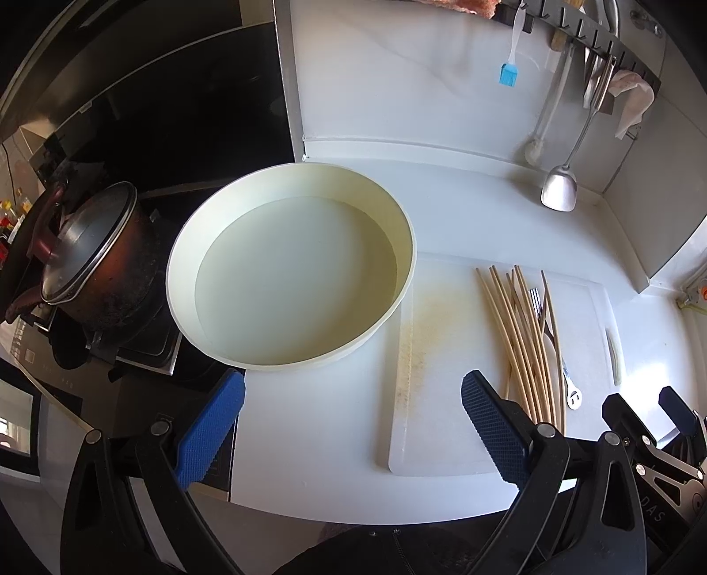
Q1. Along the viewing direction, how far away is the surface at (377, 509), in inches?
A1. 8.4 in.

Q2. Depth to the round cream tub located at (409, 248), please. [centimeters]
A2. 28.7 cm.

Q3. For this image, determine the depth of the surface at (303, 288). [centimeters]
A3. 31.7 cm.

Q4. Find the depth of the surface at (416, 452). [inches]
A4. 9.4 in.

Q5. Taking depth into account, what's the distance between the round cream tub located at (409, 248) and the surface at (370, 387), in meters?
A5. 0.156 m.

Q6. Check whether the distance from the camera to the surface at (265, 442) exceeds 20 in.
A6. No.

